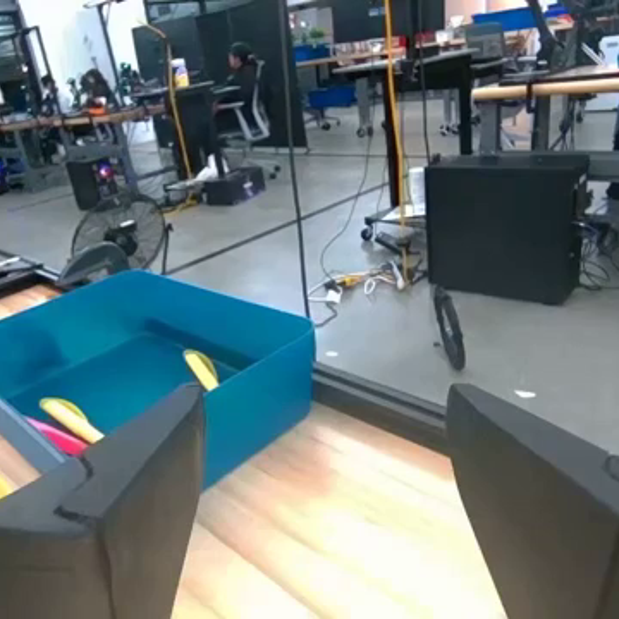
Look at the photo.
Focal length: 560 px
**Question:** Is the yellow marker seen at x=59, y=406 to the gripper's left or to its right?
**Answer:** left

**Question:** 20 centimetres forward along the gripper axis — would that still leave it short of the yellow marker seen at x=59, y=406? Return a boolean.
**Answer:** true

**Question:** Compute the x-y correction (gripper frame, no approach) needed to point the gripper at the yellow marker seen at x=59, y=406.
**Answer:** 17.9 centimetres to the left, 16.2 centimetres down

